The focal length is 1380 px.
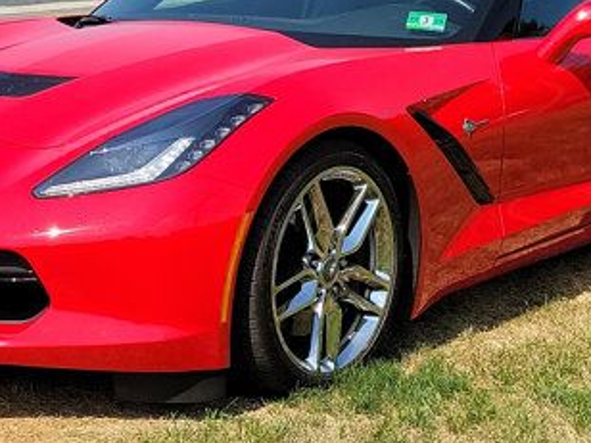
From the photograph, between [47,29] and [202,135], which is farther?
[47,29]

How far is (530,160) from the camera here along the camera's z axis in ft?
14.9

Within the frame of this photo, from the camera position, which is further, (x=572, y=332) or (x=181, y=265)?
(x=572, y=332)

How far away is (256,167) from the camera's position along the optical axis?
357cm

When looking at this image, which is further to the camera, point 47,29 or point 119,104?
point 47,29

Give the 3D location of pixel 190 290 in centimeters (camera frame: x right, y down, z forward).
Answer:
(-26, 17, 349)

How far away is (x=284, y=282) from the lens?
377 cm

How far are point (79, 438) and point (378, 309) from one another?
39.4 inches

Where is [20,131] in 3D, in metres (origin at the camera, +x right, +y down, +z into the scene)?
(-0.73, -0.24, 3.63)

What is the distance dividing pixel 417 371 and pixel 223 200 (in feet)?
3.09

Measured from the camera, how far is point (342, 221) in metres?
3.93

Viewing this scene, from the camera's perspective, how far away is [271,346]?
3708mm

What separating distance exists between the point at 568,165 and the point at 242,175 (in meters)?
1.62

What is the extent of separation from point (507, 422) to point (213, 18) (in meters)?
1.75

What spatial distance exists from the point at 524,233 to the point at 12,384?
175cm

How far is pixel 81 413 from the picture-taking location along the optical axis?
12.3ft

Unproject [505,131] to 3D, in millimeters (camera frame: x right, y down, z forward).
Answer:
(671, -288, 4413)

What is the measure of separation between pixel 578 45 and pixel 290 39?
3.85 ft

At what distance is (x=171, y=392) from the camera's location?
3667 millimetres

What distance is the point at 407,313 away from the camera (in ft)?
13.9

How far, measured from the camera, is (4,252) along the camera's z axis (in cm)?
342
